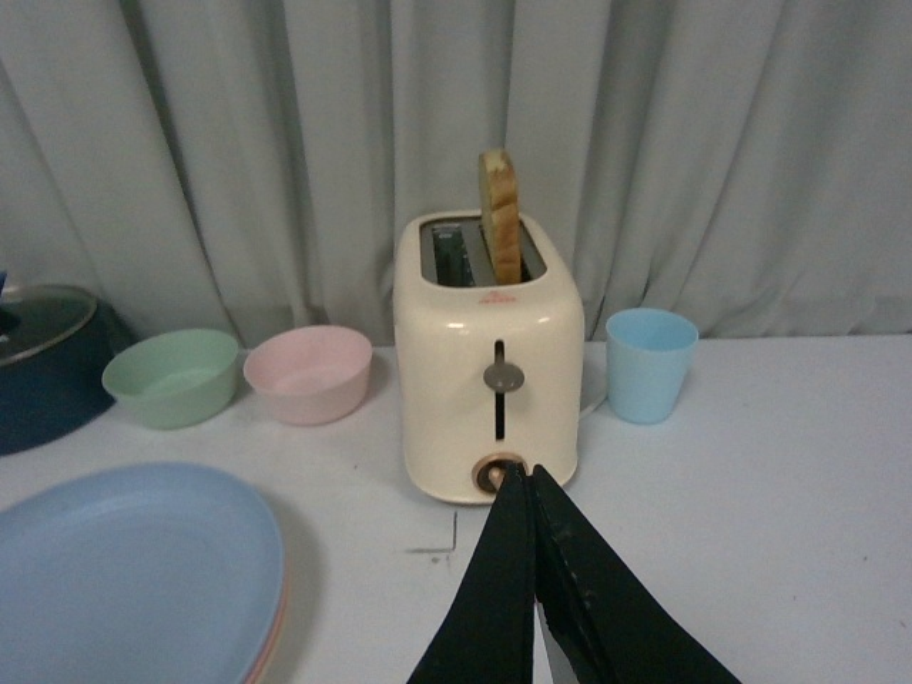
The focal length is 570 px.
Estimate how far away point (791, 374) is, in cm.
56.8
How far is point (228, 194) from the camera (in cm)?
52.5
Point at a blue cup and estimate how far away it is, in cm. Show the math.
Location: (644, 381)
Edges: (651, 309), (651, 422)
Size in the image = 422 - 309 = 113 px
Actual size ~ 10.3 cm
Depth = focal length * actual size / size in the image = 570 * 10.3 / 113 = 52.0 cm
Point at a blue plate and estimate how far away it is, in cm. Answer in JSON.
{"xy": [144, 570], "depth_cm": 37.5}
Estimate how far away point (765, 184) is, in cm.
51.5
